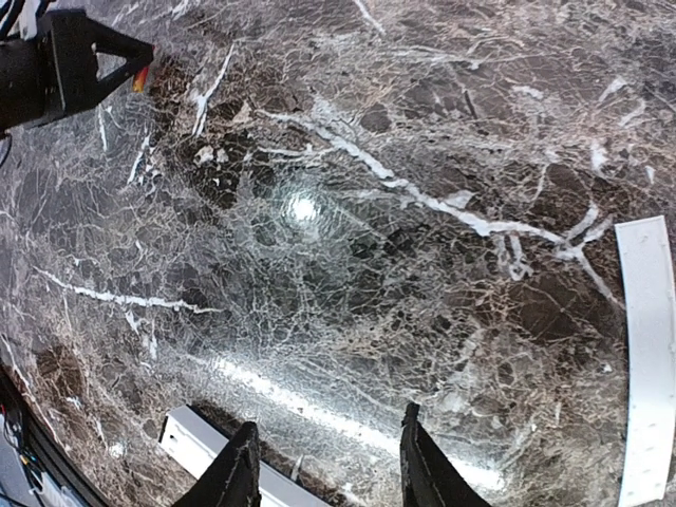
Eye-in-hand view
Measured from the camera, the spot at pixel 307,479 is 17.9 centimeters away.
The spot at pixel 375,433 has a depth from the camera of 16.7 centimeters.
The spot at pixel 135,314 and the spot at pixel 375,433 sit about 18.2 centimeters from each other.
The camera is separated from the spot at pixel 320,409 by 17.9 centimeters.
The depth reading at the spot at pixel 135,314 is 23.3 centimeters.
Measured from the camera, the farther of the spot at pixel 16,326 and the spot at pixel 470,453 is the spot at pixel 16,326.
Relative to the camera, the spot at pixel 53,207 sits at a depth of 29.5 centimeters.
